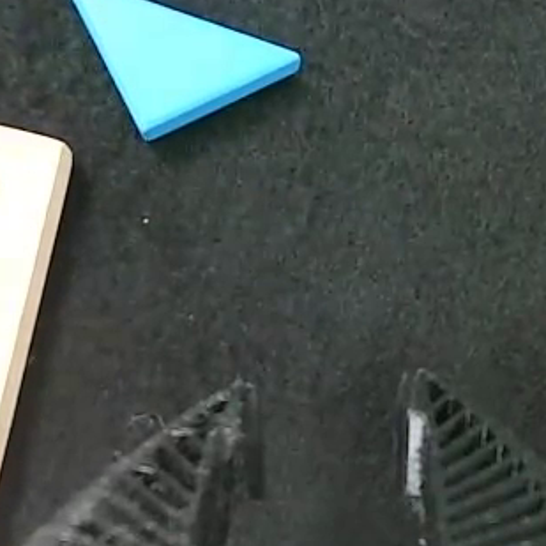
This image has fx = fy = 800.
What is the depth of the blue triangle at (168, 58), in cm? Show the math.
Real span ≈ 2.6 cm
Edge pixels: (141, 137), (184, 12)
Apparent span = √((184 − 141)² + (137 − 12)²) = 132 px
Depth = focal length × real span ÷ apparent span = 800 × 2.6 ÷ 132 = 15.8 cm
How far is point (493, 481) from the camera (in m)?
0.11
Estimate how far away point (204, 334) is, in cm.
15.7
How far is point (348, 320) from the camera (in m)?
0.16
